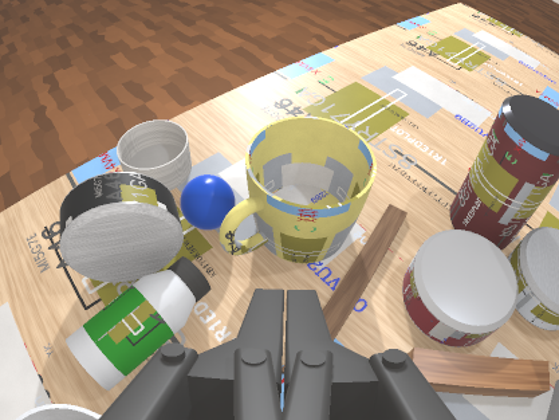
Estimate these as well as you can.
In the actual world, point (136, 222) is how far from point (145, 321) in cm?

roughly 6 centimetres

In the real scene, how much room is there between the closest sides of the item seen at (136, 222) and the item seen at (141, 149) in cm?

roughly 4 centimetres

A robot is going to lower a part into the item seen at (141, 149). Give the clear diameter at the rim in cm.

roughly 6 centimetres

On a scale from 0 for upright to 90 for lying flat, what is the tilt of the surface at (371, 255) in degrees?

roughly 89 deg

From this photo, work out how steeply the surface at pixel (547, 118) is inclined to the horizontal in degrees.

roughly 0 deg

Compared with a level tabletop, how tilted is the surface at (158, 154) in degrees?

roughly 0 deg

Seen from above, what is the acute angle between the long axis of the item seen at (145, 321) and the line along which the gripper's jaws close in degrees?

roughly 51 deg

